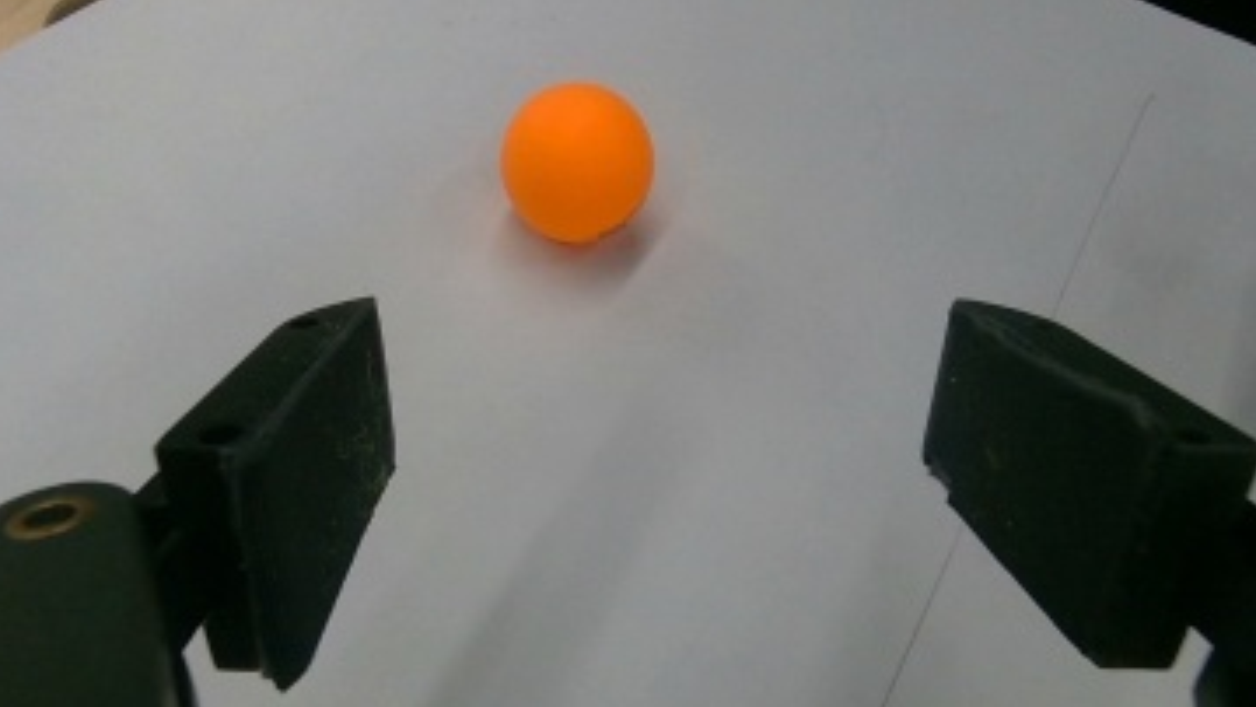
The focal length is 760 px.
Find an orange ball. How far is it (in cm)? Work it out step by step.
Position in the image: (579, 141)
Edge pixels: (577, 85), (577, 243)
Span in the image = 243 − 85 = 158 px
True span ≈ 3.8 cm
Distance = focal length × true span / span in the image = 760 × 3.8 / 158 = 18.3 cm
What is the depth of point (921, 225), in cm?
23.2
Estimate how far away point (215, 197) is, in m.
0.21
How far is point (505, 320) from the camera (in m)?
0.20
